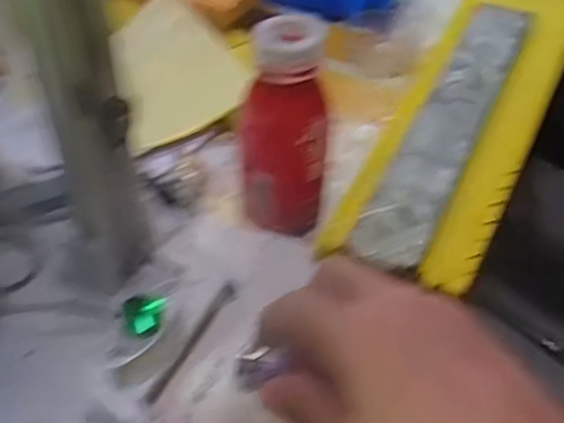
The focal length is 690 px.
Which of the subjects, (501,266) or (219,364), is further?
(501,266)

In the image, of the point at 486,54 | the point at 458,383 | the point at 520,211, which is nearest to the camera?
the point at 458,383

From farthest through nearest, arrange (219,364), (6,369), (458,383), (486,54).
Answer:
(486,54) → (219,364) → (6,369) → (458,383)

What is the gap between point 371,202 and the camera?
0.398m

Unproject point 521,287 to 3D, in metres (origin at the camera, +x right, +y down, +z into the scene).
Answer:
(0.450, 0.143, 1.320)

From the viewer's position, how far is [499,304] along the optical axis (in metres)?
1.333

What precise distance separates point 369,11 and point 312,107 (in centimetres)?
27.4

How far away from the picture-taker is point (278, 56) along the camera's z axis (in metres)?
0.393

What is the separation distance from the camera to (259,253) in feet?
1.497

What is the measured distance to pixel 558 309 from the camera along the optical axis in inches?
51.13

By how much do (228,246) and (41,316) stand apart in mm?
126

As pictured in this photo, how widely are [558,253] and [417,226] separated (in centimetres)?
99.4

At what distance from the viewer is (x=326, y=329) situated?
0.311 m

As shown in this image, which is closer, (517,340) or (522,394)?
(522,394)

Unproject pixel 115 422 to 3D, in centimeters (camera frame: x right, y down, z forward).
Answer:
(-8.6, 10.9, 34.8)

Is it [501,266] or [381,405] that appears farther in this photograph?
[501,266]

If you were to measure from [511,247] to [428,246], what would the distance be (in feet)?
3.267

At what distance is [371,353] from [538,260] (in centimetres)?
109.8

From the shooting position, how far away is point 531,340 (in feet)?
4.355

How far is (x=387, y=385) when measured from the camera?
0.290 m

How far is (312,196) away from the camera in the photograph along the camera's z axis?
17.92 inches

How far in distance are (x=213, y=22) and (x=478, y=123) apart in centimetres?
25.0

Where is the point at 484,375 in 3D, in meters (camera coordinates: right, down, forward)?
(0.086, 0.070, 0.294)
